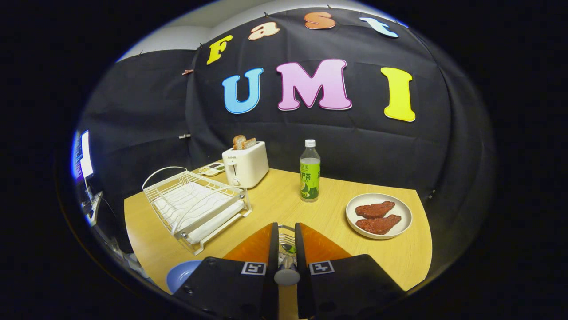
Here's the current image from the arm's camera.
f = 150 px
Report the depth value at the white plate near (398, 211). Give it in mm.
About 330 mm.
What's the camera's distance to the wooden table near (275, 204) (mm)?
About 472 mm.
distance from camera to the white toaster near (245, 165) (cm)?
About 51.9 cm.
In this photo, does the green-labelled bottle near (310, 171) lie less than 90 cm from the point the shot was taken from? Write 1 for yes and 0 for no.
1
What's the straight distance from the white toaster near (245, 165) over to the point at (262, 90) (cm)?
About 49.8 cm.
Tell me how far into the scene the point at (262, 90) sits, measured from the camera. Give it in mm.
About 683 mm.
